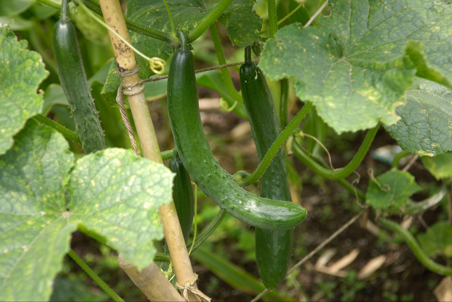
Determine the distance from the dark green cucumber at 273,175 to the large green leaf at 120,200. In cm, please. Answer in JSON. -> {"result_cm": 20.5}
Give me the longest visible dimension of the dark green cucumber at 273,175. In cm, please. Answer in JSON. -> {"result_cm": 23.8}
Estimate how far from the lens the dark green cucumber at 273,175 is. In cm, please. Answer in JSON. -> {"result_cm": 60.9}
